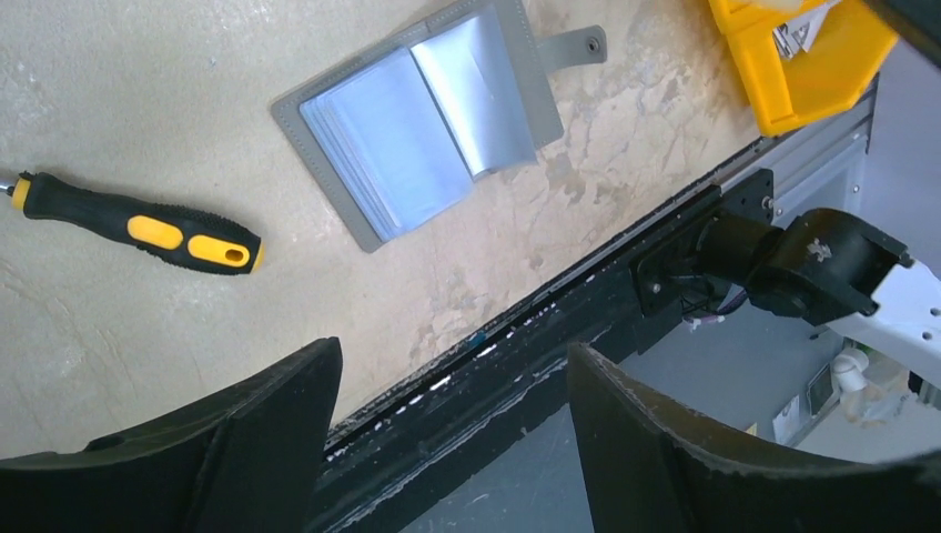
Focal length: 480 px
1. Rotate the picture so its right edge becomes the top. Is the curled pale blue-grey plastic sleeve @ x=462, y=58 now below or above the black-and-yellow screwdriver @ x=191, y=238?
above
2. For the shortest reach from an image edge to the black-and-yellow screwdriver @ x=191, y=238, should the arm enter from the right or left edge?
left
